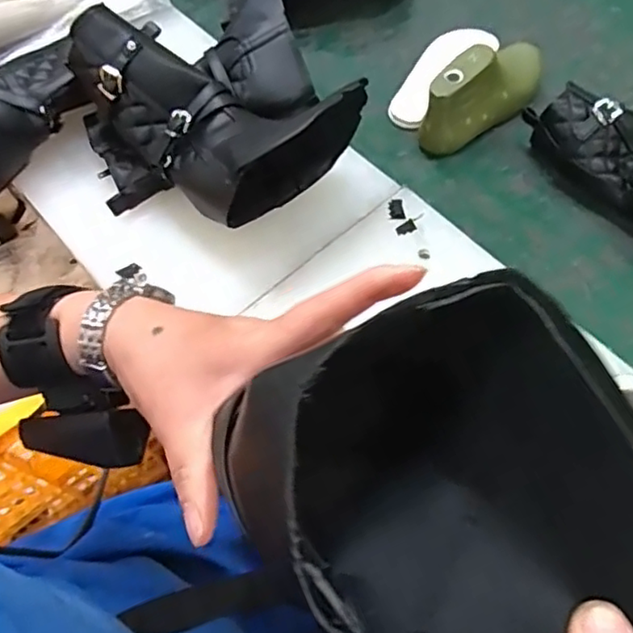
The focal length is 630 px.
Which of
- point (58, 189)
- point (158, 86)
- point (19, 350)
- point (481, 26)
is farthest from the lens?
point (481, 26)

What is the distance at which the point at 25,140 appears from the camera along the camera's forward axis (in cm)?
52.5

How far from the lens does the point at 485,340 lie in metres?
0.228

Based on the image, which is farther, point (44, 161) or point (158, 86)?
point (44, 161)

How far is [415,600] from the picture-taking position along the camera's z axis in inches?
7.94

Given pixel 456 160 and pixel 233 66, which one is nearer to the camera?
pixel 233 66

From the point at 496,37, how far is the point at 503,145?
0.139 m

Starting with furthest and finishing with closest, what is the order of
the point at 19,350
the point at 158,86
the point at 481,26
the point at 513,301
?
1. the point at 481,26
2. the point at 158,86
3. the point at 19,350
4. the point at 513,301

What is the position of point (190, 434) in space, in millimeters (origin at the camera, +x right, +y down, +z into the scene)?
(-50, 47, 248)

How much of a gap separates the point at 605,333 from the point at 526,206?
0.474 feet

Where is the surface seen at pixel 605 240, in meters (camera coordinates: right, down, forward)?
(0.253, -0.067, 0.561)

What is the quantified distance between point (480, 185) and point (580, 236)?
0.325 feet

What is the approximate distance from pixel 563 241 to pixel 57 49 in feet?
1.592

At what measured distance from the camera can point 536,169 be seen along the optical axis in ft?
1.961

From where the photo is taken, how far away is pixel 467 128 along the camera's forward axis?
0.587m

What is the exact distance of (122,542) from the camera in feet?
1.484

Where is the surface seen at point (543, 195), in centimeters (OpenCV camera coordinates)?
(21.0, -11.2, 58.8)

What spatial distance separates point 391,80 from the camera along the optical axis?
0.646 meters

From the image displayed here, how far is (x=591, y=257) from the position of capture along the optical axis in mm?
553

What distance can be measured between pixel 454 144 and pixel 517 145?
2.60 inches

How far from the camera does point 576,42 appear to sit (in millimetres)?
671

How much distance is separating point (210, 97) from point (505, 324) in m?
0.341

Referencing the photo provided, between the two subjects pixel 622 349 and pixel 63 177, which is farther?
pixel 63 177
